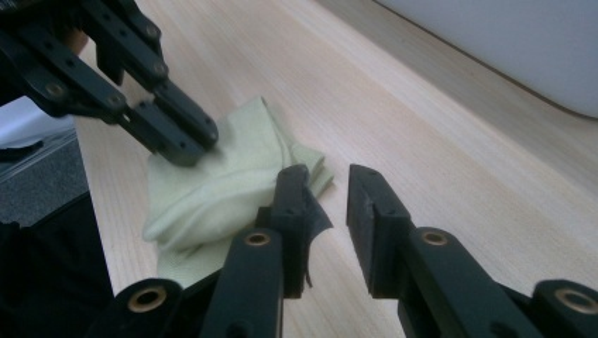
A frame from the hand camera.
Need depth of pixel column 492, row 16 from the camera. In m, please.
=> Approx. 0.154 meters
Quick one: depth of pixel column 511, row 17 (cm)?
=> Approx. 14.6 centimeters
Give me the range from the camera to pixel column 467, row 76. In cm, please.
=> Approx. 18.5 centimeters
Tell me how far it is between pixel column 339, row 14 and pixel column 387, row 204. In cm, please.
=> Approx. 21.4 centimeters
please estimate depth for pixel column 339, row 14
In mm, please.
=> Approx. 240 millimeters
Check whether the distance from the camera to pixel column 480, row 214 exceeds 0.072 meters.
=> Yes
